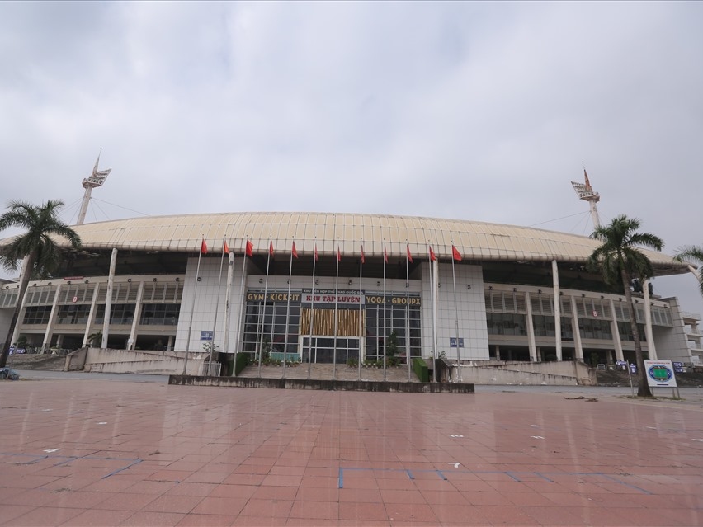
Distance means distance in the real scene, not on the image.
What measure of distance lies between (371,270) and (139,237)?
76.7ft

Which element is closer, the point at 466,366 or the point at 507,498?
the point at 507,498

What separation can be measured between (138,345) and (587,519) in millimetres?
52504

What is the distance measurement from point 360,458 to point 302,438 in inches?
68.2

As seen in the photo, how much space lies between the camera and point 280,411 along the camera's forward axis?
36.1 feet

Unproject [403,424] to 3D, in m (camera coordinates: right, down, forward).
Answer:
(1.21, 3.80, 9.31)

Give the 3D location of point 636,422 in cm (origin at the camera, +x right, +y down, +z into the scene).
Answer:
(766, 429, 1075)

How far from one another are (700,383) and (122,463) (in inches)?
1781

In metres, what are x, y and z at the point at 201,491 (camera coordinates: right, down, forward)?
(-1.49, 2.28, 3.88)

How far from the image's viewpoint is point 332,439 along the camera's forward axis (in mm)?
6981

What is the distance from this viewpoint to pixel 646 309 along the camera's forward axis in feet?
132

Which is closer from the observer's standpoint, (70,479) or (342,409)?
(70,479)

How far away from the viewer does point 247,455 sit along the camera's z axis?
5.50 m

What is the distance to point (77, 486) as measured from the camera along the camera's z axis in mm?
3752

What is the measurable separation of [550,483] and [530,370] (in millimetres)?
31898

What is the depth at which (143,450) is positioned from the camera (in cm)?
539

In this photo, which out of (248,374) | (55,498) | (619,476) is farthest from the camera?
(248,374)

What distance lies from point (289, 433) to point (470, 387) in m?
16.8

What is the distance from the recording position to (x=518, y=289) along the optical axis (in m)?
41.8

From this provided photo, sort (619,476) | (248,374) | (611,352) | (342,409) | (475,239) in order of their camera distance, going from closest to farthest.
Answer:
(619,476) < (342,409) < (248,374) < (475,239) < (611,352)

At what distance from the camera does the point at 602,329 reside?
46.2 meters

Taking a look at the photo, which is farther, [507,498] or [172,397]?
[172,397]

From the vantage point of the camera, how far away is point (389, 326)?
122ft
